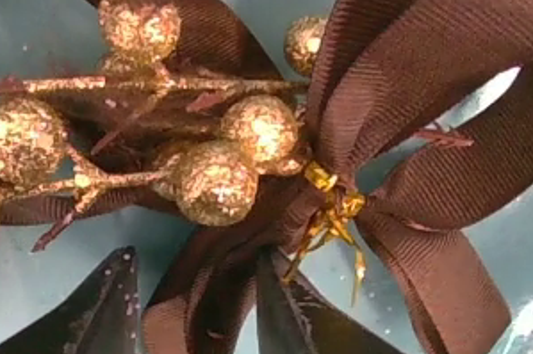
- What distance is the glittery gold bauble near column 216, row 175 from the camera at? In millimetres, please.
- Approximately 107 mm.
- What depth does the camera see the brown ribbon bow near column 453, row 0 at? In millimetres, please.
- Approximately 97 mm.
